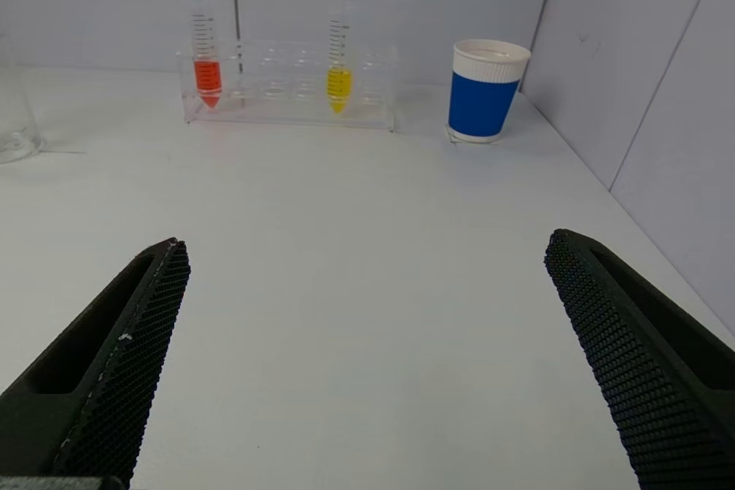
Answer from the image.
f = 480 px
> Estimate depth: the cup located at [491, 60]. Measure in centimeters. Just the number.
45.4
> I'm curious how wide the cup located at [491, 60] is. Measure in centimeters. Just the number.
6.2
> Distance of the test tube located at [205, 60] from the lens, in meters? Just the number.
0.513
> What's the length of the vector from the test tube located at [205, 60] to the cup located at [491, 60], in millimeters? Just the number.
297
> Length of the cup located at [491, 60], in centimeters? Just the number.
10.7
